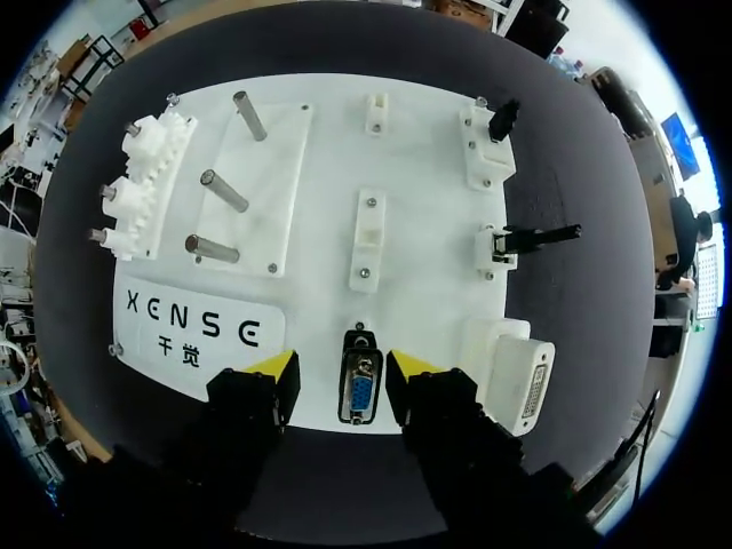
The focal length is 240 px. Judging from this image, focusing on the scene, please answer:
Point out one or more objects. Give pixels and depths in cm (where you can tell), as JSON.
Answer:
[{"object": "multi-pin plug", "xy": [359, 389], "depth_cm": 8.3}, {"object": "white gear block", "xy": [137, 189]}, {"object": "white multi-pin socket block", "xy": [518, 375], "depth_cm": 8.0}, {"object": "white board", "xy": [423, 172], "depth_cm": 14.0}]

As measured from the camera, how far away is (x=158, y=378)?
12.1 cm

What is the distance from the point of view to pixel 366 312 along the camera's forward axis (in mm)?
132

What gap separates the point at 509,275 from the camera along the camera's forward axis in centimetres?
14.4

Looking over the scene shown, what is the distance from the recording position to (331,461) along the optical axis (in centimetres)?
12.9

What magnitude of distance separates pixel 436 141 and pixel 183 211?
0.18 meters

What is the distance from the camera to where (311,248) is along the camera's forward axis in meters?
0.13

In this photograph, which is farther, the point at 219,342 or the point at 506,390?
the point at 219,342

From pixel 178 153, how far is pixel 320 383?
0.19 meters

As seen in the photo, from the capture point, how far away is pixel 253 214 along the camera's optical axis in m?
0.13

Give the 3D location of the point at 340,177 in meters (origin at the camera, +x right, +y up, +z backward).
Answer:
(-0.007, 0.053, -0.138)

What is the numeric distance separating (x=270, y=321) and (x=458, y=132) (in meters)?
0.18

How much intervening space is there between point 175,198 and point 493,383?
229 mm

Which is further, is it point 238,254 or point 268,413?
point 238,254

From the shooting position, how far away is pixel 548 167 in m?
0.15

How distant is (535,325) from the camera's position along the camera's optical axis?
0.14 meters

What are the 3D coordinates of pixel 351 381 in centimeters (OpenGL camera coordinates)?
(0.0, -4.4, -8.5)

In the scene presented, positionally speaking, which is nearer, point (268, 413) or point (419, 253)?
point (268, 413)
